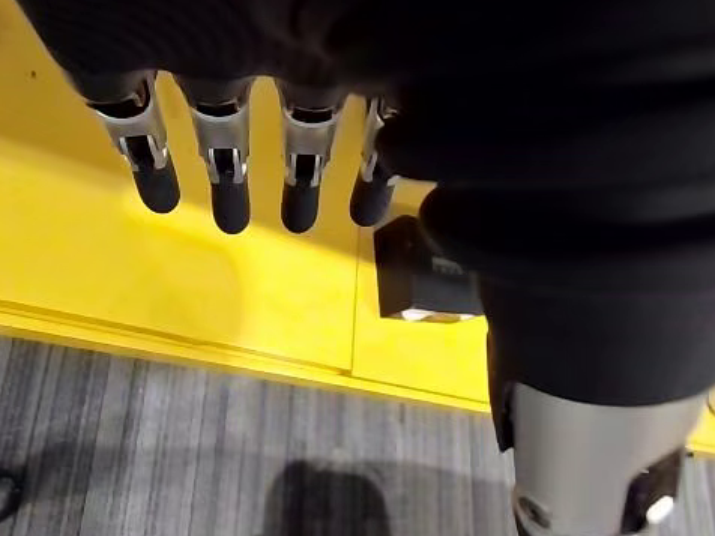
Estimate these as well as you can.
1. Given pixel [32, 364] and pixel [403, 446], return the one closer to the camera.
Pixel [32, 364]
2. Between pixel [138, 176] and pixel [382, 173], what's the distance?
8.5cm
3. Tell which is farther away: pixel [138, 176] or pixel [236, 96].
Pixel [138, 176]
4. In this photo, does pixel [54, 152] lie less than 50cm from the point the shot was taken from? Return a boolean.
True
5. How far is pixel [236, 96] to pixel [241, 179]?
5.6cm
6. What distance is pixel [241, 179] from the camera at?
17.2cm
